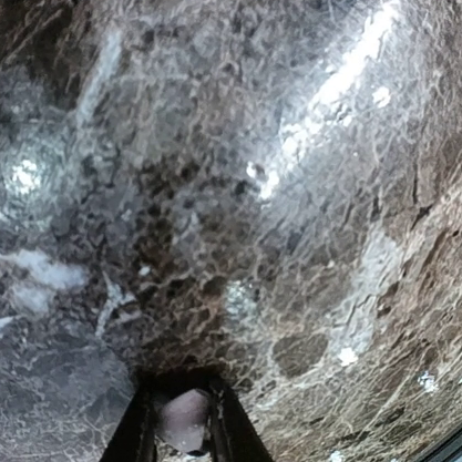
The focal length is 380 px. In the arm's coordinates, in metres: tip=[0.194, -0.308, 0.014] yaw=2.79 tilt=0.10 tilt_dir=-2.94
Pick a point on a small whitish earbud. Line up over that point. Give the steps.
Small whitish earbud: at (185, 423)
Where the gripper would land: (184, 396)
Gap right in the image ≈ 0.000 m
Gap up in the image ≈ 0.004 m
Image right, in the arm's axes = (cos(yaw), sin(yaw)) = (cos(2.79), sin(2.79)) = (-0.939, 0.344)
Image up, in the arm's axes = (-sin(yaw), cos(yaw)) = (-0.344, -0.939)
Move = gap right × image right + gap up × image up = 0.000 × (-0.939, 0.344) + 0.004 × (-0.344, -0.939) = (-0.001, -0.004) m
Target = tip + move = (0.194, -0.308) + (-0.001, -0.004) = (0.193, -0.312) m
Length of the move = √((-0.001)² + (-0.004)²) = 0.004 m
Lined up to begin with (within 0.02 m)? 0.004 < 0.02, so yes
